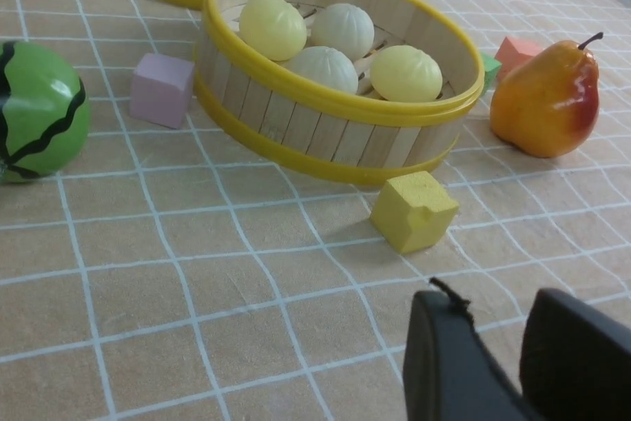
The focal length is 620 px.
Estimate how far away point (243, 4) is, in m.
0.520
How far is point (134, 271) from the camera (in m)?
0.331
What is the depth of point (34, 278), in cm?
31.3
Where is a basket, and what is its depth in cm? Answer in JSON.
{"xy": [355, 139], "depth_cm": 40.9}
